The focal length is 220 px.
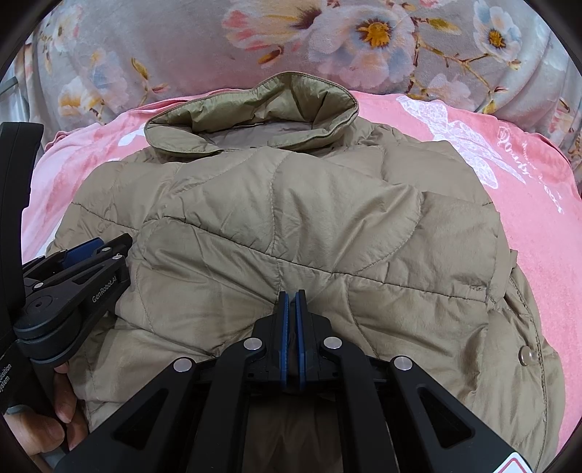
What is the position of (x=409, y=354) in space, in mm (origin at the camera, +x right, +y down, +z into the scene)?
(53, 50, 83)

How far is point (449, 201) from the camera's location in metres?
0.118

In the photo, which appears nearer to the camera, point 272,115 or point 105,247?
point 105,247

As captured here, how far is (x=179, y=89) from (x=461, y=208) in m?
0.534

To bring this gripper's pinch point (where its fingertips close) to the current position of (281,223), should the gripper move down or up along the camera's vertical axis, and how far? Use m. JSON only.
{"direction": "up", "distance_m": 0.048}

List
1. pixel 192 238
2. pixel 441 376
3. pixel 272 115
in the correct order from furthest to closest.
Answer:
pixel 272 115 → pixel 192 238 → pixel 441 376

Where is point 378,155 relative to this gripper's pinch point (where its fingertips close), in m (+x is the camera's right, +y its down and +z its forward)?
(0.071, -0.110, 0.038)

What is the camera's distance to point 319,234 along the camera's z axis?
11.6cm

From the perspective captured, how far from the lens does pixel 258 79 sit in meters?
0.350

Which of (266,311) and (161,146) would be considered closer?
(266,311)

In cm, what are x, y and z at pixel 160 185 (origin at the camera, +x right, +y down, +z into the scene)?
(-11.8, -5.3, 17.2)

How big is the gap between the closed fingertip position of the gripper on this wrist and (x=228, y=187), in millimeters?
82

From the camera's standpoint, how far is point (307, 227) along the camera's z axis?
118mm

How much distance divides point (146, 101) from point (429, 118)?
0.610 meters

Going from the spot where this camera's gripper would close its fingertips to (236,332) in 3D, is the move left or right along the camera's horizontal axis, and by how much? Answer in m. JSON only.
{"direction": "left", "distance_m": 0.028}

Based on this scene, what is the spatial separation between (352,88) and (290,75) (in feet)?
0.777

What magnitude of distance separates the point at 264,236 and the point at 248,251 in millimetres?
12

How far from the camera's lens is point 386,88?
359mm

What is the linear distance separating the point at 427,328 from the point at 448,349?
0.018m

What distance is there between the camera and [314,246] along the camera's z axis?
0.382 feet

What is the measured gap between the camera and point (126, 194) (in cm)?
17.5

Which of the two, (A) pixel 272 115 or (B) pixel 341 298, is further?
(A) pixel 272 115

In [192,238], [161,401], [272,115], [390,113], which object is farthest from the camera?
[390,113]

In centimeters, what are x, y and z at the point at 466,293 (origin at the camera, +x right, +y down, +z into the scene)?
(8.9, 2.5, 8.8)

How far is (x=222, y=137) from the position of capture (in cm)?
25.6

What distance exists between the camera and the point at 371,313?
0.316 ft

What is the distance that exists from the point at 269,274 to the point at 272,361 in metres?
0.055
